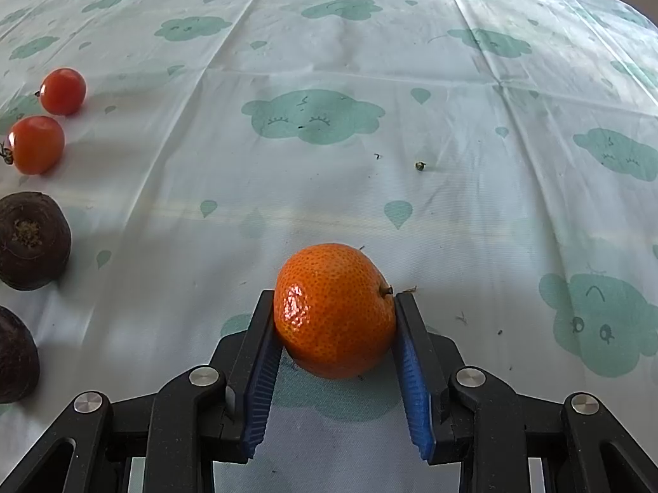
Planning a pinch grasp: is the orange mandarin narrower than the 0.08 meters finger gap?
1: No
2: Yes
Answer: 2
